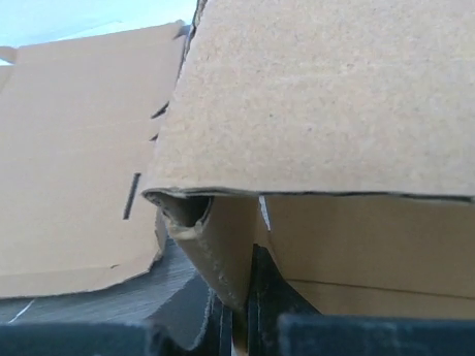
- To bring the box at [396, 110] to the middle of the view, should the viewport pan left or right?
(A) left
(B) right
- B
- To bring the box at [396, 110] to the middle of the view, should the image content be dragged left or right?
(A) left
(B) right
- A
